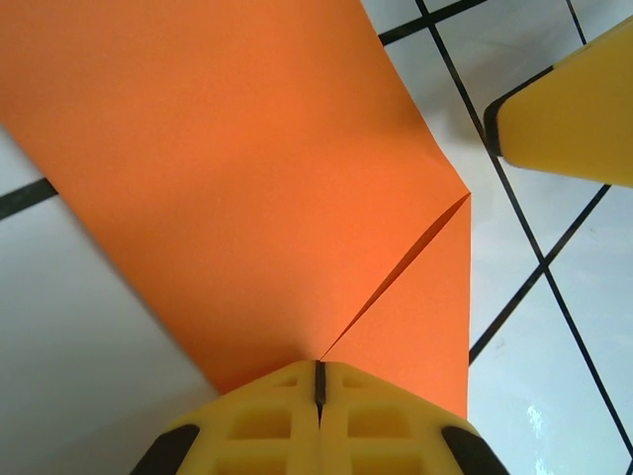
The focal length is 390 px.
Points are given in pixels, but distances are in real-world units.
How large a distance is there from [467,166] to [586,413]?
0.112m

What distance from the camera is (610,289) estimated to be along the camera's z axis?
175 mm

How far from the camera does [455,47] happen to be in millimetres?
139

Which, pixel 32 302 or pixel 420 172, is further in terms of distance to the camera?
pixel 420 172

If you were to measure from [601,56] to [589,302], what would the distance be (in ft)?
0.428

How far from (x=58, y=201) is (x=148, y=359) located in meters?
0.036

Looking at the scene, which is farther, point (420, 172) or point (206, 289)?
point (420, 172)

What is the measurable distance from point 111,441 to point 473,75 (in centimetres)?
15.5

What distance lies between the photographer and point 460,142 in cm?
13.5

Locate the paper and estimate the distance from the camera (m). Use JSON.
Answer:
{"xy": [248, 178], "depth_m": 0.095}

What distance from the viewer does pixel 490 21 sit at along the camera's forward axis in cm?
15.1

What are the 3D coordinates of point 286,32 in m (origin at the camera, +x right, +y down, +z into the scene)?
(-0.008, -0.055, 0.104)

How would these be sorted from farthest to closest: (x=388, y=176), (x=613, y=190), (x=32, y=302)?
(x=613, y=190)
(x=388, y=176)
(x=32, y=302)

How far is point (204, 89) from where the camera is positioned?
9.1 centimetres

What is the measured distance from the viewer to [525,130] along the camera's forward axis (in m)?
0.087

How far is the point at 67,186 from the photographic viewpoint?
7.6 cm

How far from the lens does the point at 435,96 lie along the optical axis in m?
0.131

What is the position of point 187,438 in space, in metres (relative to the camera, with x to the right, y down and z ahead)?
(-0.020, 0.031, 0.061)
